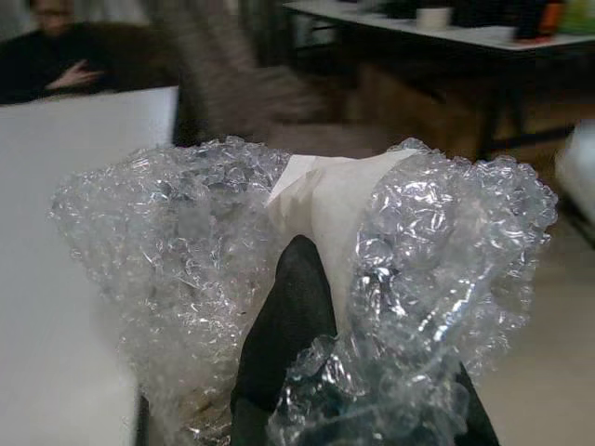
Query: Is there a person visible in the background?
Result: Yes, a person in dark clothing is partly visible at the upper left.
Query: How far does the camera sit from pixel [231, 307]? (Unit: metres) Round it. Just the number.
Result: 0.11
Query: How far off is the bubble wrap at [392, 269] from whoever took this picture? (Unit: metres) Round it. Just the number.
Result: 0.07
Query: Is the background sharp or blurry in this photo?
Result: The background is blurry.
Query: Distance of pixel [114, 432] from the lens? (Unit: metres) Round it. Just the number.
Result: 0.15
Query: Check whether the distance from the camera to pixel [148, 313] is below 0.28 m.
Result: yep
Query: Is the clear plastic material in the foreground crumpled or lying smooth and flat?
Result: It is crumpled.
